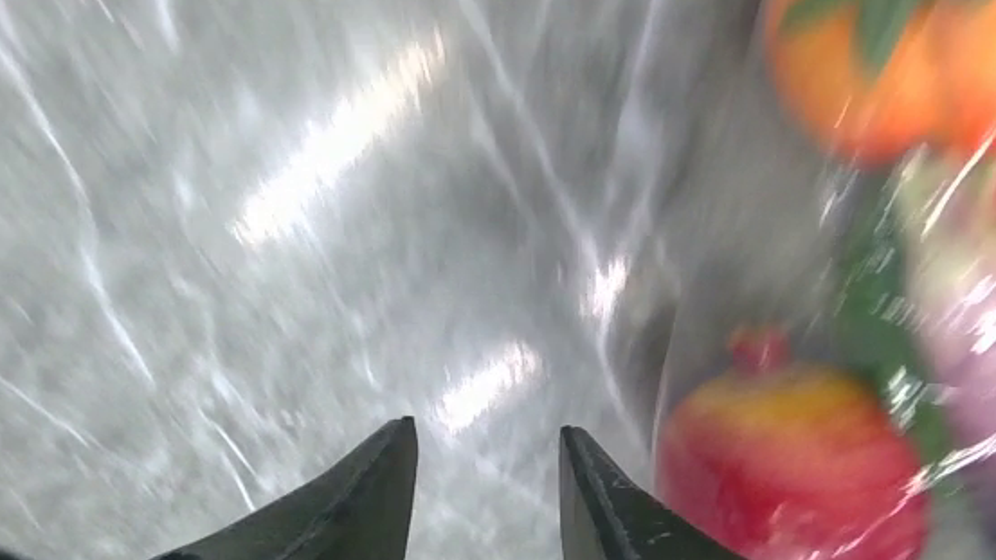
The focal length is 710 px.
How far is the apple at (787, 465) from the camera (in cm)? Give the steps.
Actual size ≈ 6.5 cm
Endpoints: (665, 426), (925, 510)
Size in the image = √((925 - 665)² + (510 - 426)²) = 273 px
Depth = focal length · actual size / size in the image = 710 · 6.5 / 273 = 16.9 cm
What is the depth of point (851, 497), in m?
0.17
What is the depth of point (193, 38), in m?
0.19
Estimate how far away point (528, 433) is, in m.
0.24
